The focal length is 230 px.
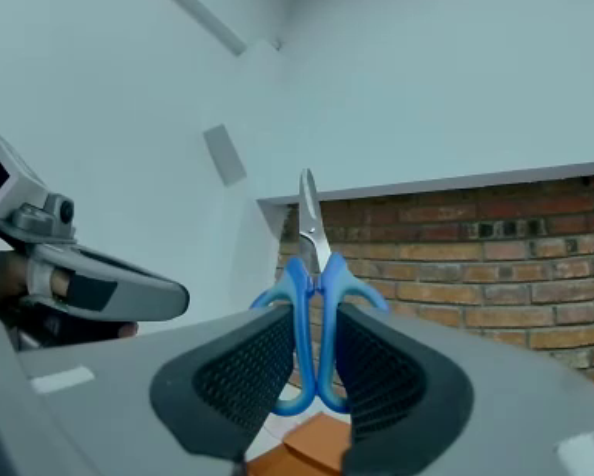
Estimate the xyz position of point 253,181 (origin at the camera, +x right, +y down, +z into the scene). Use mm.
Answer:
(-170, -214, 875)

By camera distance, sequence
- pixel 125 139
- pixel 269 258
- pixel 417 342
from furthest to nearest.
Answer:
pixel 269 258, pixel 125 139, pixel 417 342

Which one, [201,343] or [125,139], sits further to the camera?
[125,139]

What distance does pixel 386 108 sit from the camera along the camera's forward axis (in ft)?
2.010

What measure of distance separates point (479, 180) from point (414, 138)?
20.9 cm

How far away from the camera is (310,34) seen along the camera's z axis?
925mm

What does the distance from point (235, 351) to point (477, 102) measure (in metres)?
0.736

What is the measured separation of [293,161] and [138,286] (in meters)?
0.739

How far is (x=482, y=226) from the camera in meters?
0.536

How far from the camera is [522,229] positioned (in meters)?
0.466

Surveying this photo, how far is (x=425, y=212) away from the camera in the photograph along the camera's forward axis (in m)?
0.643

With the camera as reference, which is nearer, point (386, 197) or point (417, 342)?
point (417, 342)

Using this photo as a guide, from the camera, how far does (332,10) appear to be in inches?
34.56

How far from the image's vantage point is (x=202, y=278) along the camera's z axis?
86.6 cm

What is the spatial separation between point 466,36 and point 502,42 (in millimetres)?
124

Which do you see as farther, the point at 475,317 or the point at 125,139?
the point at 125,139

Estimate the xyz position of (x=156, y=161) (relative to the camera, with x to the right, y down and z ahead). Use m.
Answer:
(-0.494, -0.245, 0.718)

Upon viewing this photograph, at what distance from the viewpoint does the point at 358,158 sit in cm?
64.9

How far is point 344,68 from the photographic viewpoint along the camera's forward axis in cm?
74.2

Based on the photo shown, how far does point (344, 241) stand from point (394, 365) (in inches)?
29.05

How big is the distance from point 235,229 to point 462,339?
32.35 inches

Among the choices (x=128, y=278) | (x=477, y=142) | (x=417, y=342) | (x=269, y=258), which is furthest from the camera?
(x=269, y=258)

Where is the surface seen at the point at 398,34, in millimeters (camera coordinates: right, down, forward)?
(382, -759, 615)
